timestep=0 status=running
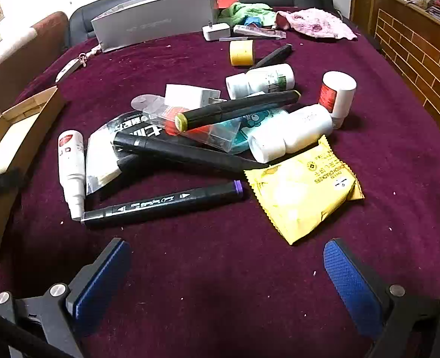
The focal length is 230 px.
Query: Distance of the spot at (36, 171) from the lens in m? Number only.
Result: 0.243
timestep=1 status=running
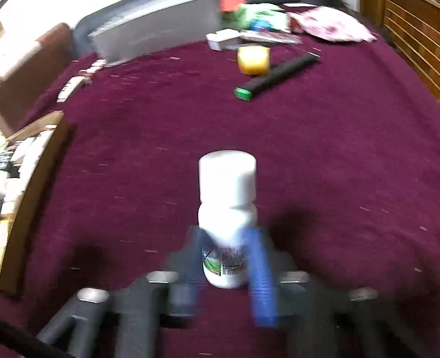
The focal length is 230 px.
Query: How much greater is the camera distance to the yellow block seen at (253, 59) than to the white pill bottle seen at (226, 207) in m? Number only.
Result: 0.164
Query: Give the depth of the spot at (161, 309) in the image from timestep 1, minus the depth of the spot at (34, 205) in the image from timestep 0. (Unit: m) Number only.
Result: -0.143
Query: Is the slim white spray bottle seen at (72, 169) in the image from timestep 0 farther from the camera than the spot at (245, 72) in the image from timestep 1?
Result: no
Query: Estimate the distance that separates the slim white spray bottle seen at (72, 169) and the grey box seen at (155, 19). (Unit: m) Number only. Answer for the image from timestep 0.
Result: 0.385
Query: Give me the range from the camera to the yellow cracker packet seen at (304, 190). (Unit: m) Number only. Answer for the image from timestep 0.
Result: 0.155
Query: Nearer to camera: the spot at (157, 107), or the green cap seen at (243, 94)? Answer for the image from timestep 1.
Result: green cap seen at (243, 94)
